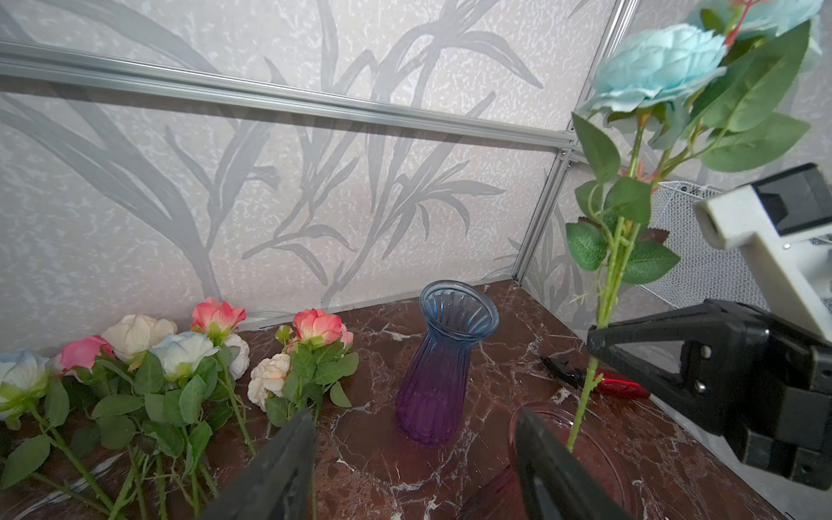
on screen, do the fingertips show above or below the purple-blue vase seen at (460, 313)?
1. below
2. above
1
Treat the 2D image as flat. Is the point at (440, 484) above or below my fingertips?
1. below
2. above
1
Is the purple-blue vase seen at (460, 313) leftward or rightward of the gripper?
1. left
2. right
2
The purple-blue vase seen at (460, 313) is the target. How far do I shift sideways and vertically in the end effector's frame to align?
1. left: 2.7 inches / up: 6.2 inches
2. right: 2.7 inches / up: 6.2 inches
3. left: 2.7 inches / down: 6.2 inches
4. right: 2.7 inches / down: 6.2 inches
4
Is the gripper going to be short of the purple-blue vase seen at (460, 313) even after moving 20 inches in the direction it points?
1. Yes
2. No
2
